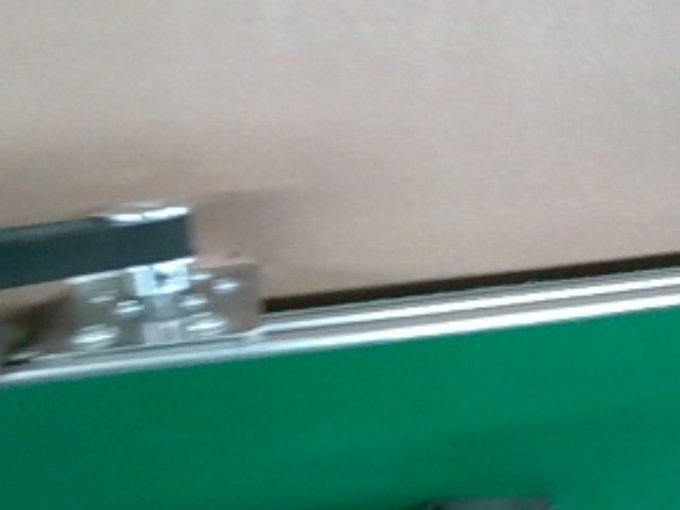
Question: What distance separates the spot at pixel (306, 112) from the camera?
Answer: About 0.257 metres.

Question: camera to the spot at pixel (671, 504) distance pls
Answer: About 0.219 metres.

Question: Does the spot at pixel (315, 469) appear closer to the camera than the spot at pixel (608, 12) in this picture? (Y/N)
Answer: Y.

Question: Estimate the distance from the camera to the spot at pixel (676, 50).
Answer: About 0.266 metres.

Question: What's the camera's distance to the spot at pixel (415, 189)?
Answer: About 0.266 metres.

